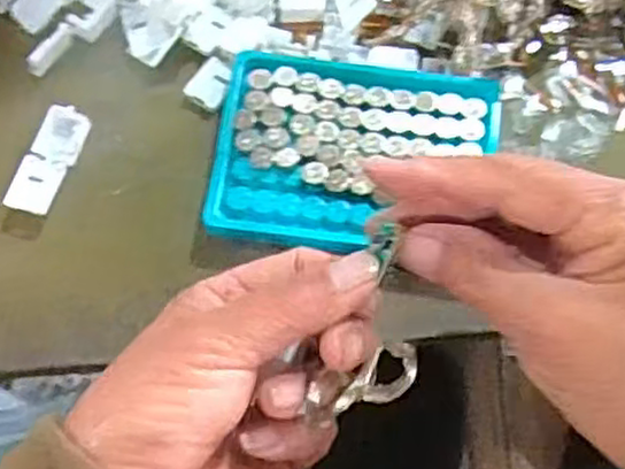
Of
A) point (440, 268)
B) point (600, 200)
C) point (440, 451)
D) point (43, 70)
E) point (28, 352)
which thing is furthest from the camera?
point (440, 451)

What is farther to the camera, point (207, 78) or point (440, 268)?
point (207, 78)

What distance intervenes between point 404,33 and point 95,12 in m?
0.16

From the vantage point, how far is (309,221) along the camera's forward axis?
14.77 inches

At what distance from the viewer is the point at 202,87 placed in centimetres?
40.6

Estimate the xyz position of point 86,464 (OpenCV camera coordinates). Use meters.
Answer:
(-0.065, 0.067, 0.235)

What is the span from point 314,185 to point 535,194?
6.06 inches

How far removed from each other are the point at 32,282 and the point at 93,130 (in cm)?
8.0

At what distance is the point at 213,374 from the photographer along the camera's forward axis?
0.810ft

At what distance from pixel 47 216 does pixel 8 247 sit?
0.02 metres

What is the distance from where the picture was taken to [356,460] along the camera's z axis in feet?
1.77

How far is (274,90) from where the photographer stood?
15.33 inches

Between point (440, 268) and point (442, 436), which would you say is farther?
point (442, 436)

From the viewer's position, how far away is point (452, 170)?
0.800 ft

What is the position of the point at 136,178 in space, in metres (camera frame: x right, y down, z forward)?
(-0.086, -0.027, 0.396)

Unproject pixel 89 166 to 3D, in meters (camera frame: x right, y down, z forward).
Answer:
(-0.108, -0.033, 0.395)

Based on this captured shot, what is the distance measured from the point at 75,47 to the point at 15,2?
38 mm

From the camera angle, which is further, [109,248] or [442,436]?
[442,436]

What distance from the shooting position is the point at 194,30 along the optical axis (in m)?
0.41

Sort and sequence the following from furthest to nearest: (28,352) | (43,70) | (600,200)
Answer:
1. (43,70)
2. (28,352)
3. (600,200)

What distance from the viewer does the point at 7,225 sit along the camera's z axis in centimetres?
38.5

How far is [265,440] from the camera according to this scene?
0.26 m

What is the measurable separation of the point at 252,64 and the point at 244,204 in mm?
71
